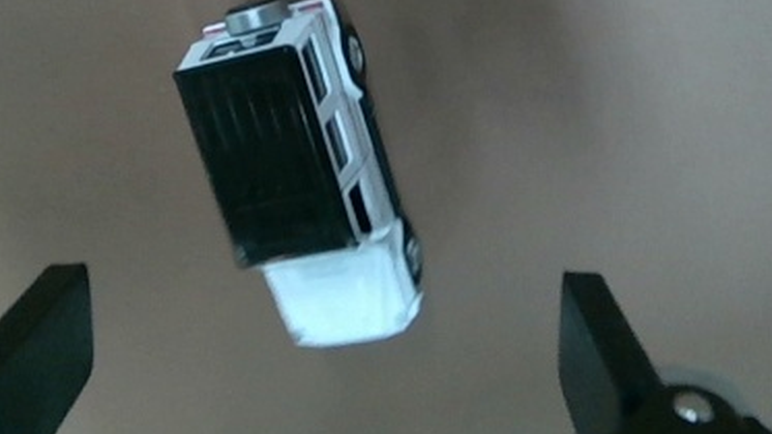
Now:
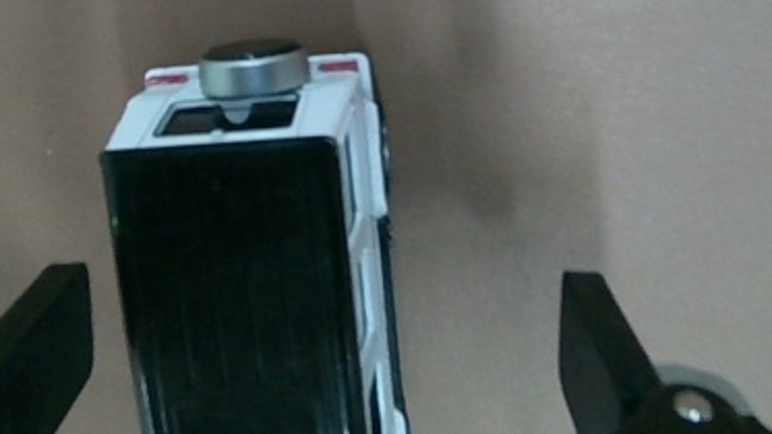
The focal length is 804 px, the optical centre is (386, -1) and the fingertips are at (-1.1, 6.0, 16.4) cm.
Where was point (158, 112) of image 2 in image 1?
[204, 48]
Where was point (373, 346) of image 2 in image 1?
[355, 167]
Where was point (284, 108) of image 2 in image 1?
[273, 34]
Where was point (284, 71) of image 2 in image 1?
[271, 13]
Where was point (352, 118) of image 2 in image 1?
[314, 35]
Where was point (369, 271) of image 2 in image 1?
[345, 125]
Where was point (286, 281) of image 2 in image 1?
[284, 126]
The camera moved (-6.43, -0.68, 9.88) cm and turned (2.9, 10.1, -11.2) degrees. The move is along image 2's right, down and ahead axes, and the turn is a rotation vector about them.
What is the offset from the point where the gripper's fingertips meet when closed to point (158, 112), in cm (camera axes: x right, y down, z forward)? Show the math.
In image 1: (204, 48)
Lens distortion: small
Corrected for the turn = (204, 48) rotated by (-2.9, -10.1, 11.2) degrees = (36, 40)
Shift in x = 36 − 158 = -122 px
Pixels from centre = 36 − 386 = -350 px
Depth = (focal length × move right − pixels from centre × move ahead) / shift = (804 × (-6.43) − (-350) × 9.88) / (-122) = (-5169.72 − (-3458)) / (-122) = -1711.72 / (-122) = 14.0 cm
Right of the camera = (x − centre x) × depth / focal length = (158 − 386) × 14.0 / 804 = -4.0 cm
Down from the camera = (y − centre y) × depth / focal length = (112 − (-1)) × 14.0 / 804 = 2.0 cm
Offset = (right, down, depth) − fingertips = (-4.0, 2.0, 14.0) − (-1.1, 6.0, 16.4) = (-2.9, -4.0, -2.4) cm
Is that point where the fingertips would close? no
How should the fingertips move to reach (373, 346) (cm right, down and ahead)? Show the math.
In image 1: (355, 167)
Lens distortion: small
Corrected for the turn = (355, 167) rotated by (-2.9, -10.1, 11.2) degrees = (172, 191)
Shift in x = 172 − 373 = -201 px
Pixels from centre = 172 − 386 = -214 px
Depth = (focal length × move right − pixels from centre × move ahead) / shift = (804 × (-6.43) − (-214) × 9.88) / (-201) = (-5169.72 − (-2114.32)) / (-201) = -3055.4 / (-201) = 15.2 cm
Right of the camera = (x − centre x) × depth / focal length = (373 − 386) × 15.2 / 804 = -0.2 cm
Down from the camera = (y − centre y) × depth / focal length = (346 − (-1)) × 15.2 / 804 = 6.6 cm
Offset = (right, down, depth) − fingertips = (-0.2, 6.6, 15.2) − (-1.1, 6.0, 16.4) = (0.9, 0.6, -1.2) cm
Is that point where the fingertips would close? yes
